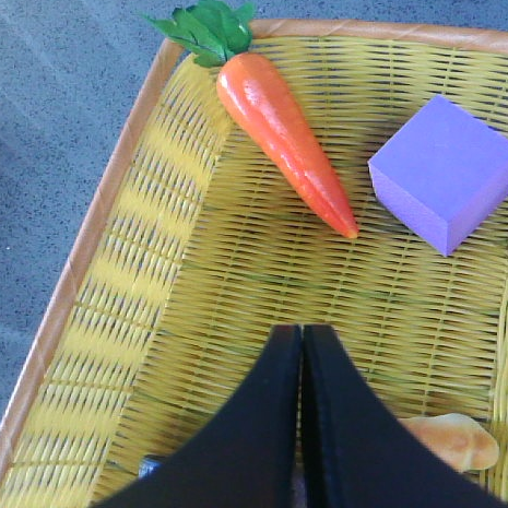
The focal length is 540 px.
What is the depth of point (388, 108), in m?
0.38
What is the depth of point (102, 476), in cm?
32.7
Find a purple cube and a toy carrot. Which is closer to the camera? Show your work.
Purple cube: pixel (444, 169), depth ≈ 30.0 cm
Toy carrot: pixel (257, 97), depth ≈ 34.3 cm
Compare the depths: 30.0 < 34.3
Answer: purple cube
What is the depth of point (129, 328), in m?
0.34
